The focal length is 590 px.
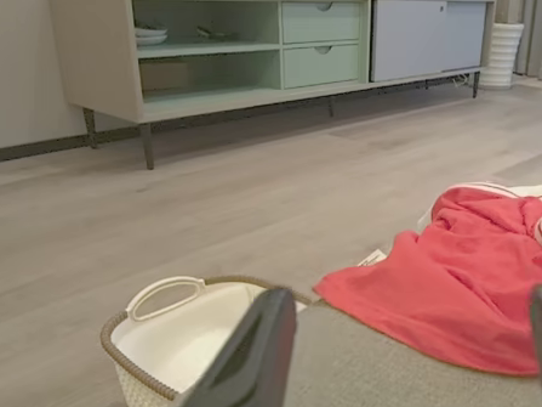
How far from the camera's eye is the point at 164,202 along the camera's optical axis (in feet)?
5.40

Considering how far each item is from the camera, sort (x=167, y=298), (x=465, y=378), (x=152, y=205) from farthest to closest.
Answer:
1. (x=152, y=205)
2. (x=167, y=298)
3. (x=465, y=378)

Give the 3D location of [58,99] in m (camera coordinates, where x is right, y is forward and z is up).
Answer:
(-0.643, 2.071, 0.320)

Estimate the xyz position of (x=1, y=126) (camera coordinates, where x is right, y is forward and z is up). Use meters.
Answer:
(-0.777, 1.985, 0.219)

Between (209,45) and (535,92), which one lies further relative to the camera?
(535,92)

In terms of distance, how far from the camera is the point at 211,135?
2303 millimetres

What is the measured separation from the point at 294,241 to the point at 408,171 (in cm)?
63.0

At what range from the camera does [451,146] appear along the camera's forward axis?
214.0cm

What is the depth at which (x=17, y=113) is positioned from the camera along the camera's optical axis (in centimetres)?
200.7

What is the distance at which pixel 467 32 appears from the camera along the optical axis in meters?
2.85

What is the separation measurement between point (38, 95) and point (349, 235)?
114.9 centimetres

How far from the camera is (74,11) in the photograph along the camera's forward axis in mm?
1901

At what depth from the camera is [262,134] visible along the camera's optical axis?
7.569ft

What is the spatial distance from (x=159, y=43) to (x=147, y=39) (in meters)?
0.07

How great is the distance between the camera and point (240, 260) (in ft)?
4.27

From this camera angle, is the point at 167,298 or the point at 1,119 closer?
the point at 167,298

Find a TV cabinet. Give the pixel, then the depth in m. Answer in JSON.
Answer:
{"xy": [263, 50], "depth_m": 2.071}

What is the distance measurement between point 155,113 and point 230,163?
0.891 ft
